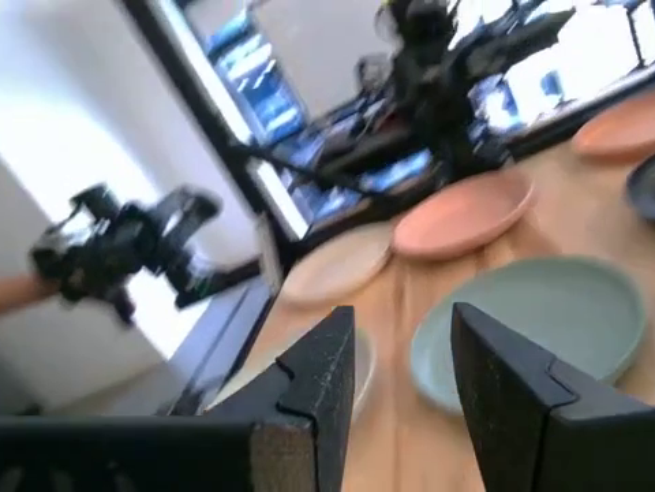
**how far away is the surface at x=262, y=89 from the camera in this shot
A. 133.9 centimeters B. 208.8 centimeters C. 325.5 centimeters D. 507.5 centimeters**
C

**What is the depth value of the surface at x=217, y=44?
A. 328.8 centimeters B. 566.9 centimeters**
A

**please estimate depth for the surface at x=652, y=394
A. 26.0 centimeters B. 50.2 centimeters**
A

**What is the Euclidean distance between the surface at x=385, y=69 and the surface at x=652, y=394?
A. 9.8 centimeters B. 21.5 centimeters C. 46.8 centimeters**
C

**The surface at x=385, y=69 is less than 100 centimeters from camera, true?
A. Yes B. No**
A

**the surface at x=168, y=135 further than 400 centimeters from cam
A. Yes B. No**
B

